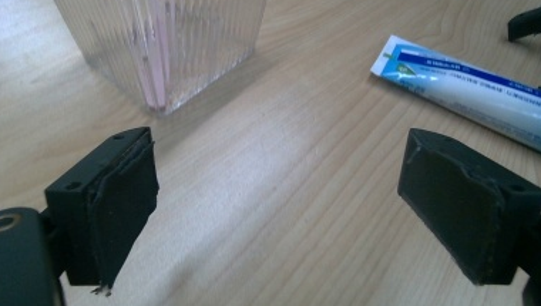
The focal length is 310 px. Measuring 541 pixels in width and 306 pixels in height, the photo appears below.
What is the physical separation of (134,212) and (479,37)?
350mm

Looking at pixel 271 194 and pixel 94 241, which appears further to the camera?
pixel 271 194

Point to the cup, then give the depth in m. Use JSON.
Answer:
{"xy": [163, 36], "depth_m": 0.151}

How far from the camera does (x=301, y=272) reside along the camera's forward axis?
16.2 centimetres

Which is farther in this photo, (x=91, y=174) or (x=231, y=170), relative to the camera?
(x=231, y=170)

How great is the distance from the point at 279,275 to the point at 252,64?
5.89 inches

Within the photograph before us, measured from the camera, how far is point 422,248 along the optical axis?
18.1 centimetres

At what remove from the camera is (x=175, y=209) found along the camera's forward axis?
6.54 inches

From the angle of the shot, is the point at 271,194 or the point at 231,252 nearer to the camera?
the point at 231,252

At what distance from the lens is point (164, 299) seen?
5.66 inches

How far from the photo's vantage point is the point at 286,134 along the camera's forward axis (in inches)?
8.07

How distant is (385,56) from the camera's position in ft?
0.816

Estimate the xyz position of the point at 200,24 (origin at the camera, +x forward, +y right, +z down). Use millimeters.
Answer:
(167, -39, -70)

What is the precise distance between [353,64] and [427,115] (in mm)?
69

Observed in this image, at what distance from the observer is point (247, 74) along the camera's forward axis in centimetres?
22.6

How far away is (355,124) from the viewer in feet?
0.721

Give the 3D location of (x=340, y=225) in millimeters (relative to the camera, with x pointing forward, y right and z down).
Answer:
(179, 40, 42)

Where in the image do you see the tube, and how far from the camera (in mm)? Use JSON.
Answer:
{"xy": [476, 91], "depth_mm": 223}

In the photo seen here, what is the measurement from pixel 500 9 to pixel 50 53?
1.415ft
